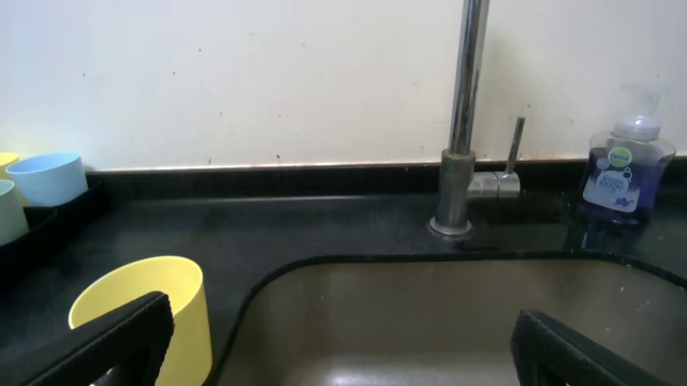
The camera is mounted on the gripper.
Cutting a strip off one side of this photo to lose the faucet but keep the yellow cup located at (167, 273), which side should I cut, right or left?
Right
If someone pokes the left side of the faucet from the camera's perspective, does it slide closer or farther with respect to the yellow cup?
Farther
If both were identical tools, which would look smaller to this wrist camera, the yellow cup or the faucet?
The faucet
